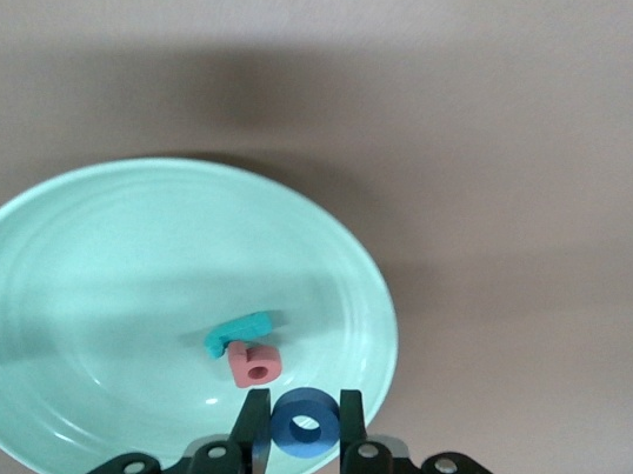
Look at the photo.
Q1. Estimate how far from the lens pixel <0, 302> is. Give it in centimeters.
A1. approx. 19.7 centimeters

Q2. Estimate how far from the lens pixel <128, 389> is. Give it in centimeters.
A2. approx. 23.3 centimeters

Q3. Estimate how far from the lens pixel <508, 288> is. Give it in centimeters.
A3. approx. 24.1 centimeters

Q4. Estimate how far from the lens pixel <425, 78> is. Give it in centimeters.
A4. approx. 18.9 centimeters

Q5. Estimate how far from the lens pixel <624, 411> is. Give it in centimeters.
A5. approx. 29.5 centimeters

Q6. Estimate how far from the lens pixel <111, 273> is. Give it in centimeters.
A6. approx. 20.6 centimeters

